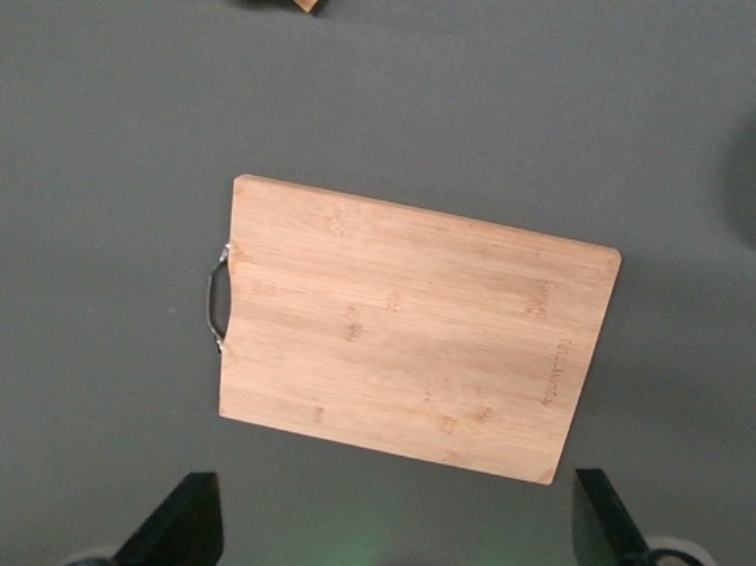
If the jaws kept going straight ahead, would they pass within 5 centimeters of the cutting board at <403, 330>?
yep
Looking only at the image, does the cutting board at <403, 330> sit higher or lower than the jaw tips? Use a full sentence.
The cutting board at <403, 330> is higher in the image.
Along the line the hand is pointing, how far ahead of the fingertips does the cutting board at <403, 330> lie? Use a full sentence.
The gripper's remaining advance to be level with the cutting board at <403, 330> is 37.2 centimeters.
